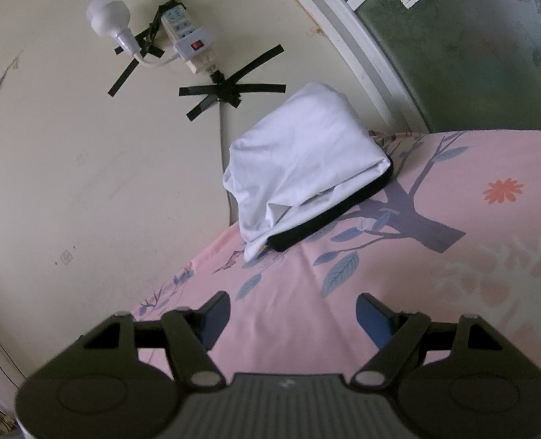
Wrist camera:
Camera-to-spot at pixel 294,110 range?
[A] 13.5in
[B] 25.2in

A

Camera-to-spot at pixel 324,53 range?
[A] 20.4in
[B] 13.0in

A

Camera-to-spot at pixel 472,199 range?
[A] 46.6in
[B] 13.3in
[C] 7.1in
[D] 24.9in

C

